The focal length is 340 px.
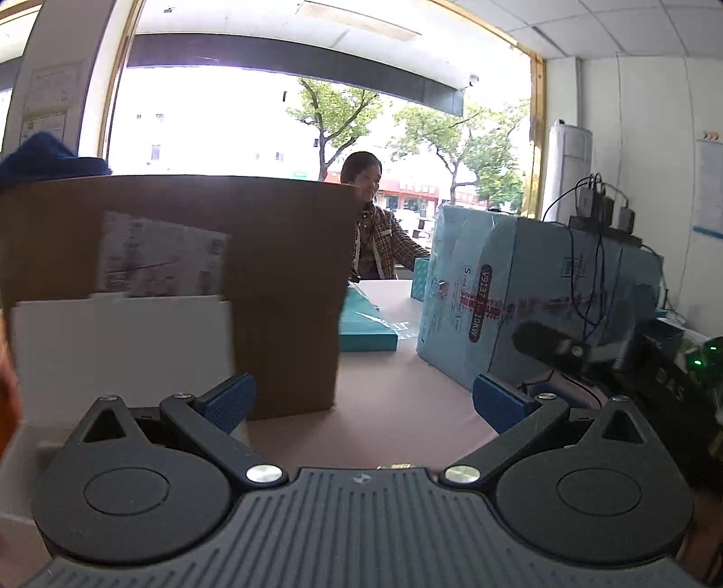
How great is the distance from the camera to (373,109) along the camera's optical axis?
3.601 m

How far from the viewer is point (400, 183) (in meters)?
3.976

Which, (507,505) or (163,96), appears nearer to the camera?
(507,505)

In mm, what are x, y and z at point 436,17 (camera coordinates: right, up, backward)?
(663, 2491, -2240)

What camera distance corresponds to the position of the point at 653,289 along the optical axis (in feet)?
2.383

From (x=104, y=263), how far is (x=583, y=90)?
130.15 inches

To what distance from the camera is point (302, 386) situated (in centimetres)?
40.0

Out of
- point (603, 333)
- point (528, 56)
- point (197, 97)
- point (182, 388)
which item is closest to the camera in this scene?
point (182, 388)

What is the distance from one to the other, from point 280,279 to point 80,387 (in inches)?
8.88

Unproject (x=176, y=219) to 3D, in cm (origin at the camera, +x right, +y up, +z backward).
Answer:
(-17.6, 7.1, -28.0)

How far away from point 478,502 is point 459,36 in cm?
364.5

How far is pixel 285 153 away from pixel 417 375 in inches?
135.03

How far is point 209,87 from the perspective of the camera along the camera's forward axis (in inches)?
107.53

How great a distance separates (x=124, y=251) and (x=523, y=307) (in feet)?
1.724

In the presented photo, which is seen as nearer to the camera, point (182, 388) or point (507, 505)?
point (507, 505)

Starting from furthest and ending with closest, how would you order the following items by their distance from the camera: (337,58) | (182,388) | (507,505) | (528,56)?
(337,58) → (528,56) → (182,388) → (507,505)

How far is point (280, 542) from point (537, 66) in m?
3.568

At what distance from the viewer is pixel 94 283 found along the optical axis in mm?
252

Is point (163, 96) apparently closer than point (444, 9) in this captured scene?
No

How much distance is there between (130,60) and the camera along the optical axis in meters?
2.141

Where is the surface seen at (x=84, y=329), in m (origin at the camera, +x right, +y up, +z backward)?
(-0.217, -0.027, -0.196)

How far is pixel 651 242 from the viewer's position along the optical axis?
5.880 feet

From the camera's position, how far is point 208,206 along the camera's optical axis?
0.958ft
